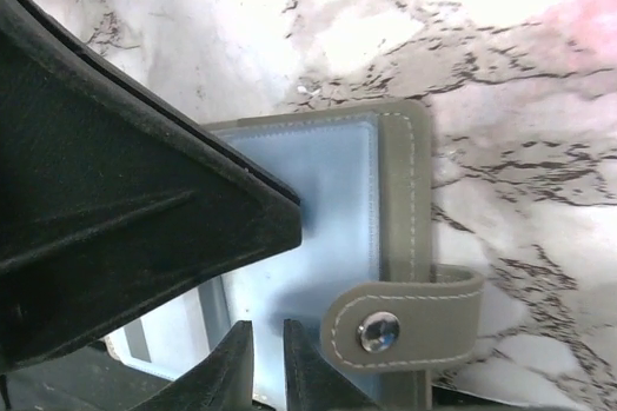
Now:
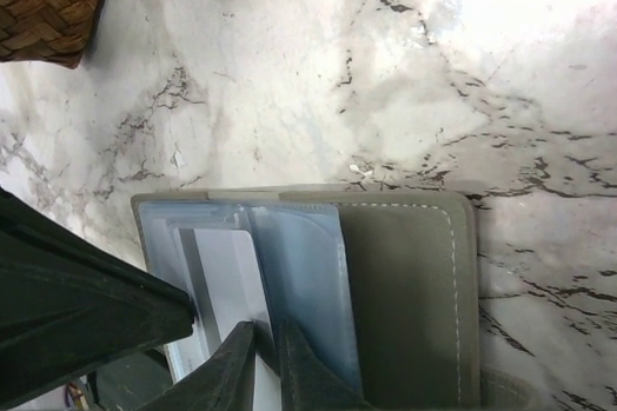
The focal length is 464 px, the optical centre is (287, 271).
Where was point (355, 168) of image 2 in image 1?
[302, 90]
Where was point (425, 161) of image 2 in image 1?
[370, 72]
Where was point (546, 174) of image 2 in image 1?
[475, 67]
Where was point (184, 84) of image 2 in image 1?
[115, 30]
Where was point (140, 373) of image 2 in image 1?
[63, 363]
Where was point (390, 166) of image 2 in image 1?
[337, 82]
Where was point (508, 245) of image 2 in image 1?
[446, 136]
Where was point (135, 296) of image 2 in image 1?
moved
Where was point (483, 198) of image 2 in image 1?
[423, 97]
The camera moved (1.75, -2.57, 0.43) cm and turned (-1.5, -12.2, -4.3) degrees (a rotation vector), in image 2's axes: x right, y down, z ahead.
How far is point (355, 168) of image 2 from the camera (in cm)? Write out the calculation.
In image 1: (302, 90)
Lens distortion: small
Without the rotation = (302, 90) rotated by (1.5, 12.2, 4.3) degrees = (419, 75)
Shift in y = 75 − 168 = -93 px
Pixels from centre = 75 − 271 = -196 px
Depth = (focal length × move down − pixels from centre × move ahead) ÷ shift = (464 × (-2.57) − (-196) × 0.43) ÷ (-93) = (-1192.48 − (-84.28)) ÷ (-93) = -1108.2 ÷ (-93) = 11.9 cm
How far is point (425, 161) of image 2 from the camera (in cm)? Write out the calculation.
In image 1: (370, 72)
Lens distortion: small
Without the rotation = (370, 72) rotated by (1.5, 12.2, 4.3) degrees = (496, 54)
Shift in y = 54 − 161 = -107 px
Pixels from centre = 54 − 271 = -217 px
Depth = (focal length × move down − pixels from centre × move ahead) ÷ shift = (464 × (-2.57) − (-217) × 0.43) ÷ (-107) = (-1192.48 − (-93.31)) ÷ (-107) = -1099.17 ÷ (-107) = 10.3 cm
